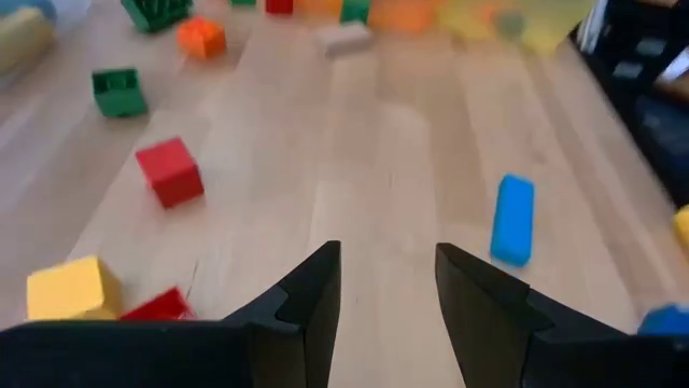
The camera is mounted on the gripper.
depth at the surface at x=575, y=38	497 millimeters.
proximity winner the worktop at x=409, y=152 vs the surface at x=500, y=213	The surface at x=500, y=213.
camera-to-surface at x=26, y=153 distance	244 millimeters.
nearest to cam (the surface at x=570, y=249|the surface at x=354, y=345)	The surface at x=354, y=345.
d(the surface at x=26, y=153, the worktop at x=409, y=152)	288 millimeters.
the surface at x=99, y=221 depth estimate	222 millimeters.
